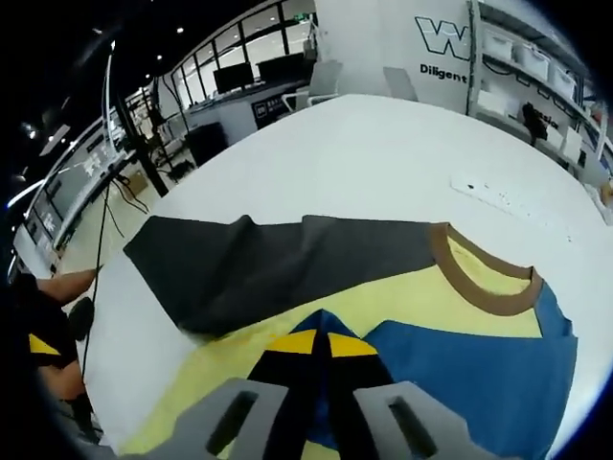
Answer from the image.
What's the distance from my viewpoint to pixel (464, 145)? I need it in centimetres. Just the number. 31.0
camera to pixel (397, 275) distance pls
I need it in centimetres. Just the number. 14.9
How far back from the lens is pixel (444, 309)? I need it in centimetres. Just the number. 12.4
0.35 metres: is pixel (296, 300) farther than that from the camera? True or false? False
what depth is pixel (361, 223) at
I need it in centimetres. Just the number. 18.8
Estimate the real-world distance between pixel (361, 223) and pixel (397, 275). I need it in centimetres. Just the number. 6.2
